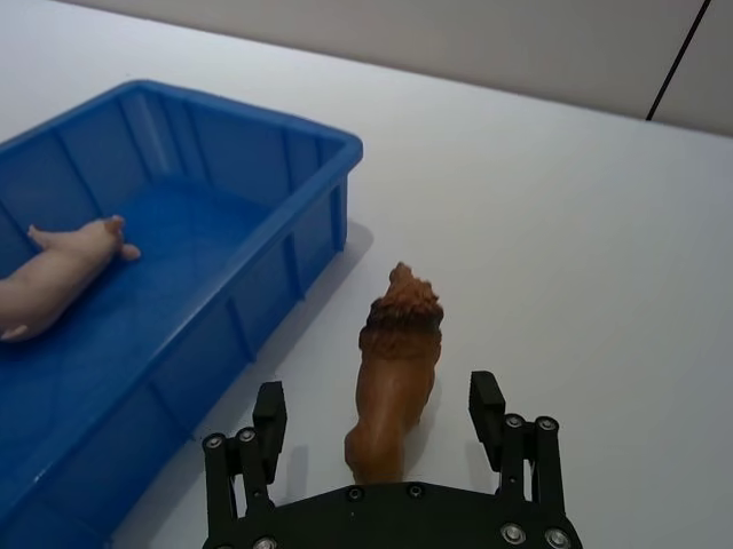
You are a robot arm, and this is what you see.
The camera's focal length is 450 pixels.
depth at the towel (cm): can't see any towel
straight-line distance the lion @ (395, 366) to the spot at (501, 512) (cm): 8.7
